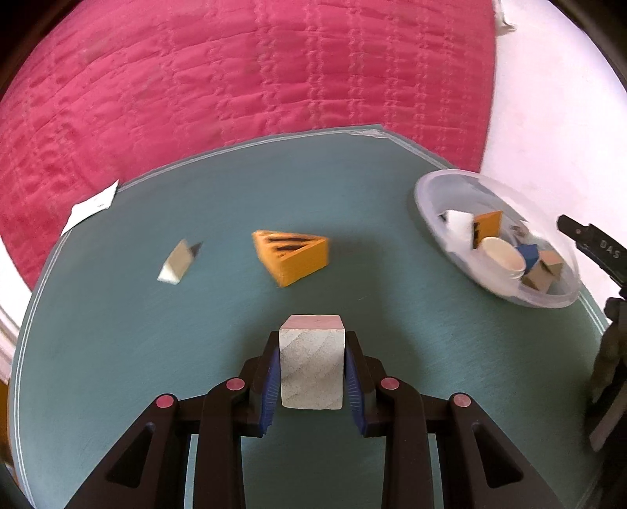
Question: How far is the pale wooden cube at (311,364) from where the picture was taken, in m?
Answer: It's about 0.105 meters away.

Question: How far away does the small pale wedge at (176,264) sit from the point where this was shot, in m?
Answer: Around 0.187 meters.

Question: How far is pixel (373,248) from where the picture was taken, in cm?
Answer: I'd estimate 21.9 centimeters.

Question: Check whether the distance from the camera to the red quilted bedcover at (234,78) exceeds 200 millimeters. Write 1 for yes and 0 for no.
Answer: 1

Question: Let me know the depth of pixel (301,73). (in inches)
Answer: Depth: 14.9 inches.

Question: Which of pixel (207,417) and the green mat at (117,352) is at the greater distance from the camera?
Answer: Farther: the green mat at (117,352)

